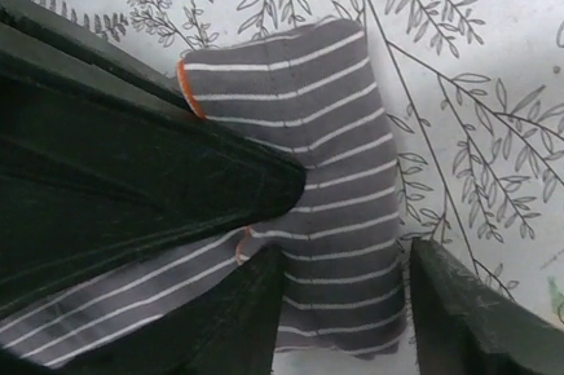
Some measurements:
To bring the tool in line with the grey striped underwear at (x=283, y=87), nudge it left.
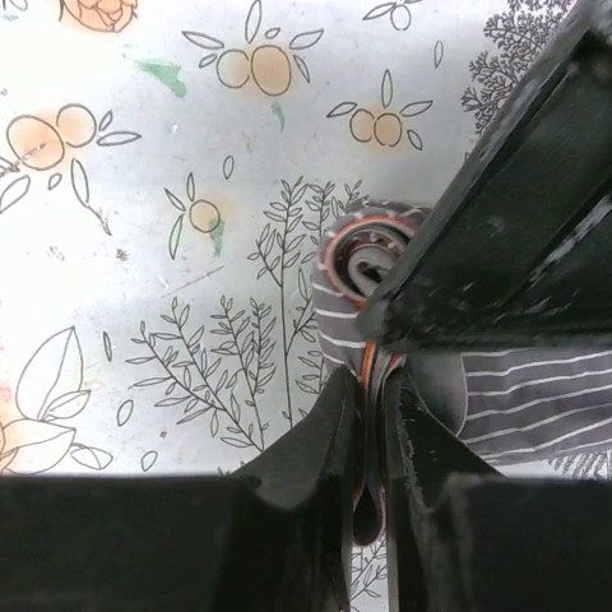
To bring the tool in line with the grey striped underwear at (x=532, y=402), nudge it right.
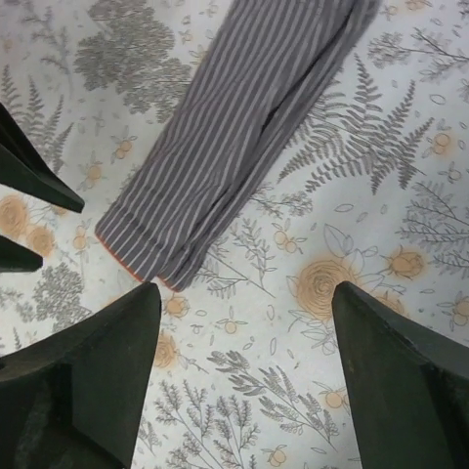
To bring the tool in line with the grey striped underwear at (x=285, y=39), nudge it right.
